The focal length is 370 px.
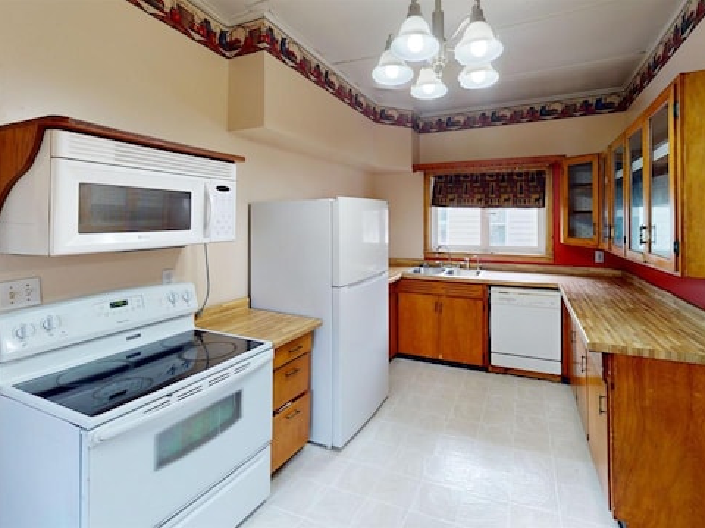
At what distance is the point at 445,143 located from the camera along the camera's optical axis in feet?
13.2

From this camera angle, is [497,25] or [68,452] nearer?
[68,452]

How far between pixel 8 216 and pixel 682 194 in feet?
8.36

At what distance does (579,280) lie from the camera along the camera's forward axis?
3137 mm

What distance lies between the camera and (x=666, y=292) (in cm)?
219

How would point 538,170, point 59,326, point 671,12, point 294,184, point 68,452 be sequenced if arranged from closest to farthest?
point 68,452 < point 59,326 < point 671,12 < point 294,184 < point 538,170

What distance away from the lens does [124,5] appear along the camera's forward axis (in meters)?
1.90

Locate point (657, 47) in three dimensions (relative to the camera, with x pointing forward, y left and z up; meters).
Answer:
(2.28, -2.11, 1.50)

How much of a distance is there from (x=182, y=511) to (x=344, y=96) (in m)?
3.03

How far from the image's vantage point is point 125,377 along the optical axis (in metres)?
1.53

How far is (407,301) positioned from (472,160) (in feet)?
5.47

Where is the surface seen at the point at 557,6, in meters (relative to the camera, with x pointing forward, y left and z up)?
(2.00, -1.20, 1.51)

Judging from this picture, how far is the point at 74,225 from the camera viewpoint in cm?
137

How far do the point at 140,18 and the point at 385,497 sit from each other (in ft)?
9.03

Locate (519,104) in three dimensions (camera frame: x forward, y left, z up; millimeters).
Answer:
(3582, -1736, 1647)

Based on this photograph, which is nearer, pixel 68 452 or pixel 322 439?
pixel 68 452

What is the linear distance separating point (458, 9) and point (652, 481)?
8.54ft

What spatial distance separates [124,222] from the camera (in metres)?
1.54

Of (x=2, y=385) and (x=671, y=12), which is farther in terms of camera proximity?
(x=671, y=12)

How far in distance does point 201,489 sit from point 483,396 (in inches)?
86.6

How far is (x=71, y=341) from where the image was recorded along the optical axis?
1.60m

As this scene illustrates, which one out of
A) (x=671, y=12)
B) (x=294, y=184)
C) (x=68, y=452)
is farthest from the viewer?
(x=294, y=184)

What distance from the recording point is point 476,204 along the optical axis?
3849mm
